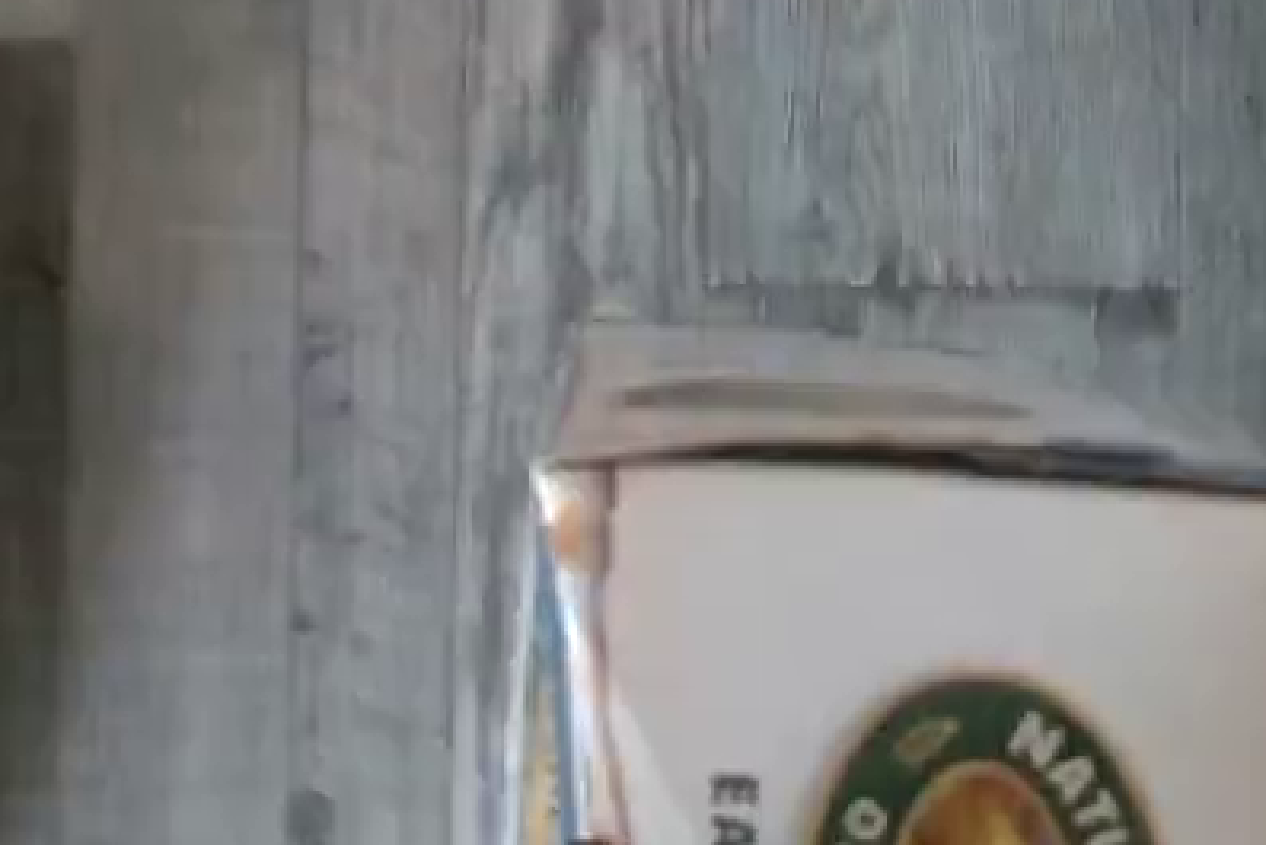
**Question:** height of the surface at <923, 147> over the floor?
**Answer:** about 0 centimetres

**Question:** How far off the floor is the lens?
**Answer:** about 55 centimetres

